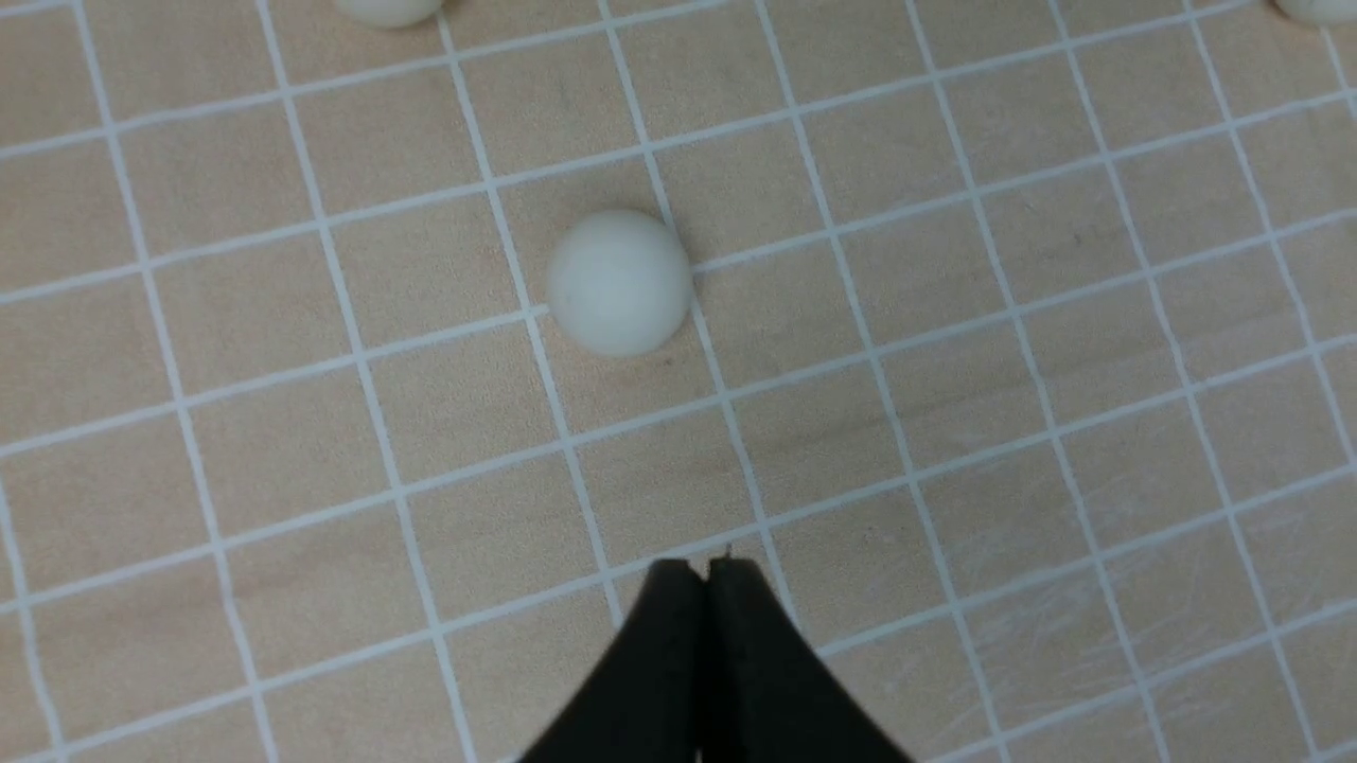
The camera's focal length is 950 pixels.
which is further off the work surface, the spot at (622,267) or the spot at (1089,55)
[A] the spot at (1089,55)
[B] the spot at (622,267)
[B]

